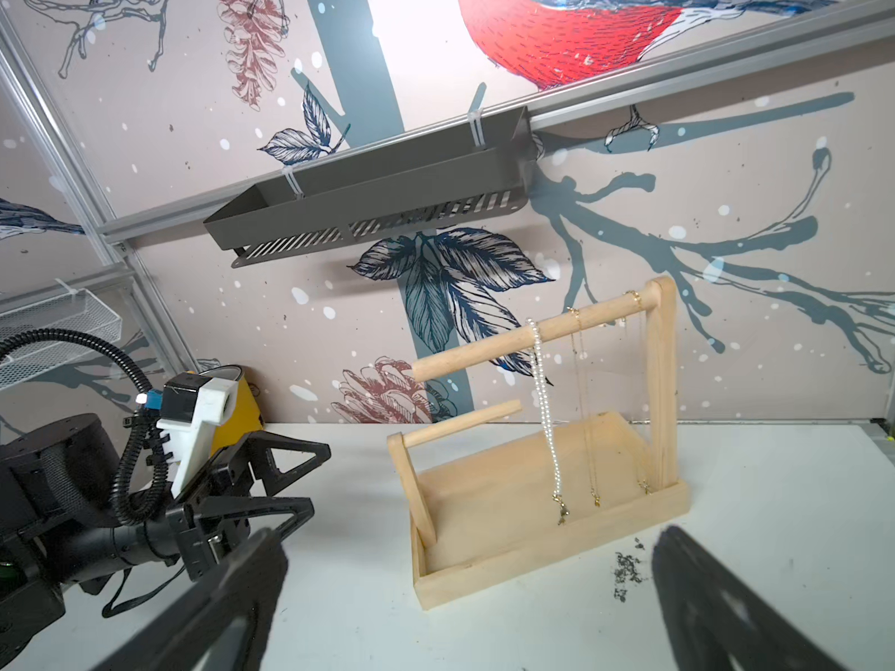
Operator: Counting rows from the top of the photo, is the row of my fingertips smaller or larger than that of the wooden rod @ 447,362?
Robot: larger
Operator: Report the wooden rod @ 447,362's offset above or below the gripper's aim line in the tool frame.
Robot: down 2.8 inches
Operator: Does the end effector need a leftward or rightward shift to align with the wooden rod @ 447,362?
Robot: left
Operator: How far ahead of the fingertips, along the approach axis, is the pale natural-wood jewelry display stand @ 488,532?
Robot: approximately 9.5 inches
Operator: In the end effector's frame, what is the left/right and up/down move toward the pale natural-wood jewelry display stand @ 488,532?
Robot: right 0.8 inches; down 12.4 inches
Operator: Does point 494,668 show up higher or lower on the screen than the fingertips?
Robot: lower
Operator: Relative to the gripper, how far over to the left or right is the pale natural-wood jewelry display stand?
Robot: right 0.8 inches
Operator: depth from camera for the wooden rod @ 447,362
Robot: approximately 12.3 inches
